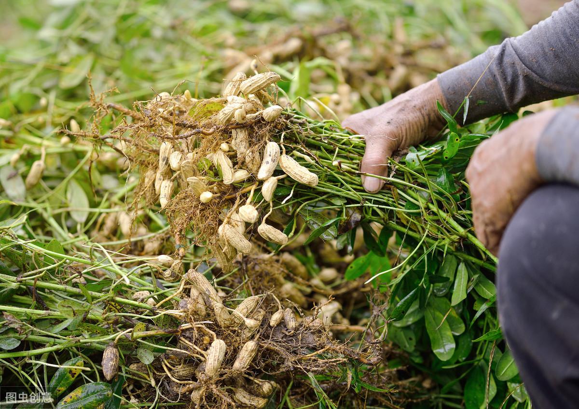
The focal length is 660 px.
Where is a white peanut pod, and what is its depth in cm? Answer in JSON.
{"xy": [297, 171], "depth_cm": 59.5}
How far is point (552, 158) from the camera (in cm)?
45.4
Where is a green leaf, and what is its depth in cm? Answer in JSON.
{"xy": [87, 396], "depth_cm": 58.0}
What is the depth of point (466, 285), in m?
0.63
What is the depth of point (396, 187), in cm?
63.1
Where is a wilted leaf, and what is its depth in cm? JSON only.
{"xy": [64, 376], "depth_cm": 59.1}
